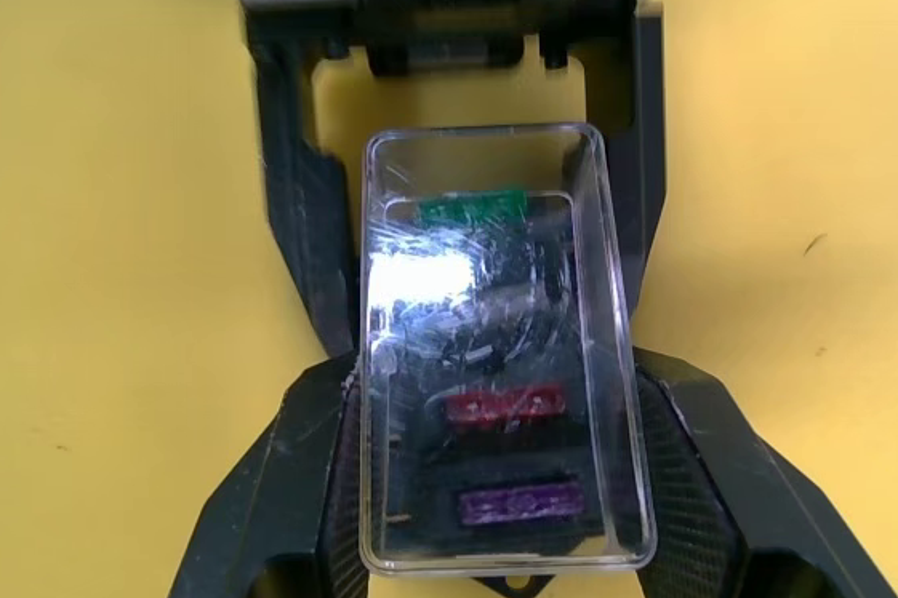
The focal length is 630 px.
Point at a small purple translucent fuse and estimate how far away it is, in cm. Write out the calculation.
Position in the image: (546, 501)
Opposite edges: (460, 509), (583, 498)
Apparent span = √((583 - 460)² + (509 - 498)²) = 123 px
True span ≈ 1.7 cm
Depth = focal length × true span / apparent span = 630 × 1.7 / 123 = 8.7 cm
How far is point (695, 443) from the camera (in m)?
0.07
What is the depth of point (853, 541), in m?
0.06
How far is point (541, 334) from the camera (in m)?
0.10
